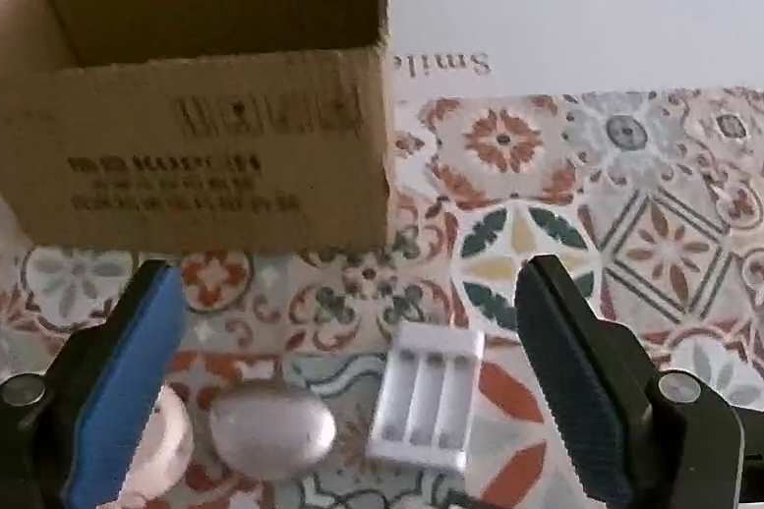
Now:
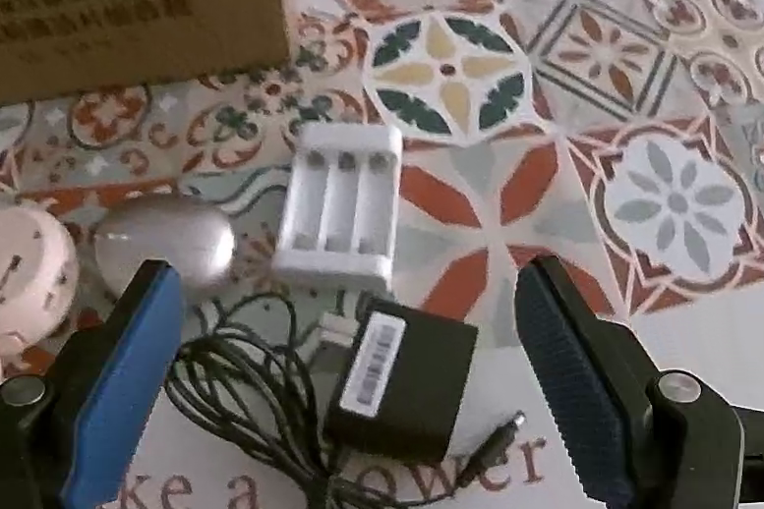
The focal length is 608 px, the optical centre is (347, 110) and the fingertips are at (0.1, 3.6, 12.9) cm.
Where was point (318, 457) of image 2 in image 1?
out of view
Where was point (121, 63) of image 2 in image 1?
[226, 233]
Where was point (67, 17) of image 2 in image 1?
[182, 200]
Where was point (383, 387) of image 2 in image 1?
out of view
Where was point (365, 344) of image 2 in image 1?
out of view
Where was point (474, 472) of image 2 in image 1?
out of view
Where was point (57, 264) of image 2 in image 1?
[178, 436]
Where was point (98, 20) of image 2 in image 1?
[212, 205]
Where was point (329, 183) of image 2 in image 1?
[418, 379]
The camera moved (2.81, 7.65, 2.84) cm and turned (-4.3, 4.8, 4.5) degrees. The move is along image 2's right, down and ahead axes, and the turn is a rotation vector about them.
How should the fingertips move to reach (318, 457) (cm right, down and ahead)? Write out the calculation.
Same point in image 1: out of view, so can't triangulate
Estimated depth: about 17.2 cm
Right of the camera: about -1.0 cm
Down from the camera: about 11.1 cm
From the fingertips = (right, down, depth) - fingertips = (-1.0, 11.1, 17.2) - (0.1, 3.6, 12.9) = (-1.1, 7.5, 4.3) cm
Between the fingers? no
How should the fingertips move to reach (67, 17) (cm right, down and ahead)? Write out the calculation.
Same point in image 1: (182, 200)
Lens distortion: too large to triangulate
Estimated depth: about 27.0 cm
Right of the camera: about -13.6 cm
Down from the camera: about -4.6 cm
From the fingertips = (right, down, depth) - fingertips = (-13.6, -4.6, 27.0) - (0.1, 3.6, 12.9) = (-13.7, -8.2, 14.1) cm
Between the fingers? no
